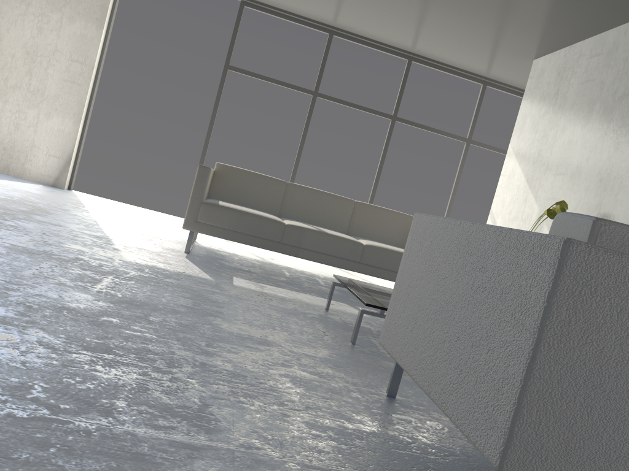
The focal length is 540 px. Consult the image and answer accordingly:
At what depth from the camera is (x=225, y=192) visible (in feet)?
13.7

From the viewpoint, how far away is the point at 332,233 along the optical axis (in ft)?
12.4

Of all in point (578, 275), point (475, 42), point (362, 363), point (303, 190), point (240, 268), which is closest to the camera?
point (578, 275)

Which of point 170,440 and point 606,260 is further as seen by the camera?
point 170,440

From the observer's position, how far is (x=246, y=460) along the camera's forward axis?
3.60 ft

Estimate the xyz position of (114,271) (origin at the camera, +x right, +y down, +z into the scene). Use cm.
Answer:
(-91, 16, 249)

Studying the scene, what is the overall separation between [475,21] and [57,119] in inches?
166

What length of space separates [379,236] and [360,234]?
0.50 feet

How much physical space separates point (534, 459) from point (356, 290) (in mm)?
1641

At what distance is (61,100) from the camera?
18.4 feet

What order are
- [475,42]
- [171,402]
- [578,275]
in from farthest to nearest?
[475,42] > [171,402] > [578,275]

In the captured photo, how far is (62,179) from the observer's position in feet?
18.6

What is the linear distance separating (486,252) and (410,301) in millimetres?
405

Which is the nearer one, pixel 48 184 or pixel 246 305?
pixel 246 305

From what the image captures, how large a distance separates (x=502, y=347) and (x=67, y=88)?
5.66 metres

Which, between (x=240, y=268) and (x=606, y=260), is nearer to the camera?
(x=606, y=260)

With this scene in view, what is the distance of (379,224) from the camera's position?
173 inches

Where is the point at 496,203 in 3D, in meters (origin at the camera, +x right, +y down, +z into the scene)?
(1.82, -0.32, 5.45)

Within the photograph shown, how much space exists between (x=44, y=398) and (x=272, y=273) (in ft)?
8.59

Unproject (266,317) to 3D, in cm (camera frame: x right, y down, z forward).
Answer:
(-21, 36, 238)

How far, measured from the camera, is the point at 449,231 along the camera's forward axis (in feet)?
4.68

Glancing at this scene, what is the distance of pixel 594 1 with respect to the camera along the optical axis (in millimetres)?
3977

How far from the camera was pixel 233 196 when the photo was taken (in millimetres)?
4201
